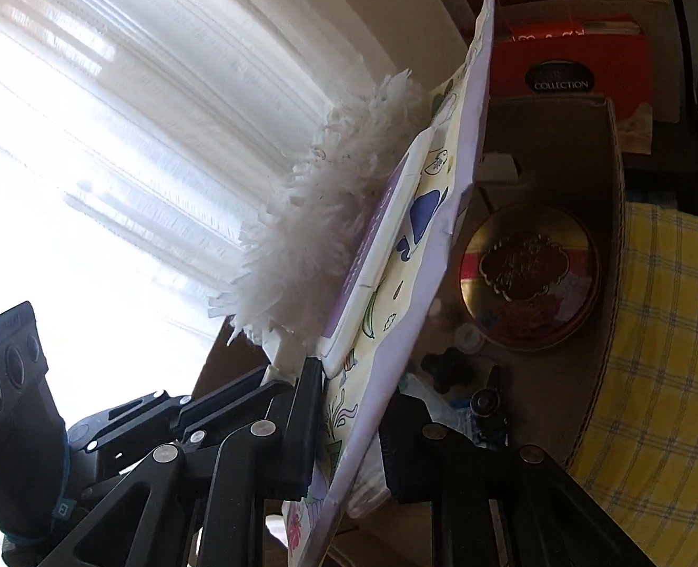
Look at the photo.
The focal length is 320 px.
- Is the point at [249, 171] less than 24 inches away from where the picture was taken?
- yes
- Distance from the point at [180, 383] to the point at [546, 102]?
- 18 inches
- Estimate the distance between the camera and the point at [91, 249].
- 9 inches
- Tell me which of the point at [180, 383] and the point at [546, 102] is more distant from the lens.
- the point at [180, 383]
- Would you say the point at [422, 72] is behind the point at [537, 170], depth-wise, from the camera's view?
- yes
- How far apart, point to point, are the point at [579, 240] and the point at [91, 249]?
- 16 inches
